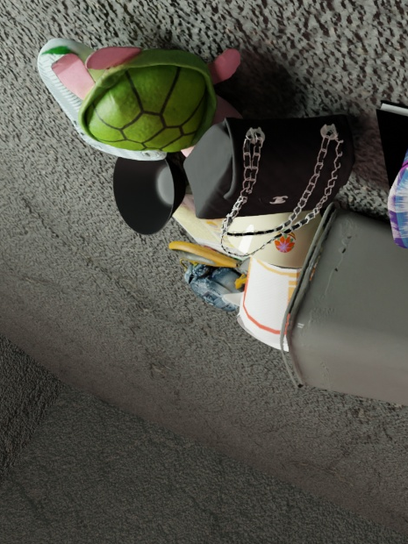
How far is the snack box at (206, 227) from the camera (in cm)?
114.9
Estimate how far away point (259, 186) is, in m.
0.737
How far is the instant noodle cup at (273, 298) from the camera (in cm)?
105.4
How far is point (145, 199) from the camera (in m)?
1.043
